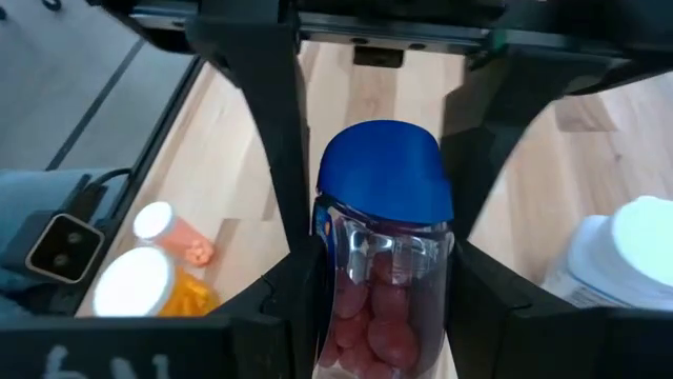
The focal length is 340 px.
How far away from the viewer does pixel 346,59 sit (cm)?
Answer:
36.6 centimetres from the camera.
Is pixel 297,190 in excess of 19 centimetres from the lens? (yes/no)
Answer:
No.
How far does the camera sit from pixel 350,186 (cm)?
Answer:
About 9.2 centimetres from the camera.
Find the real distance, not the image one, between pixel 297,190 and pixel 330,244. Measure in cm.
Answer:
The distance is about 2.5 centimetres.
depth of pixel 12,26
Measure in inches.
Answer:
Roughly 100.6 inches from the viewpoint.
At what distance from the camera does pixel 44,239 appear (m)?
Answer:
Somewhere near 0.240 metres.
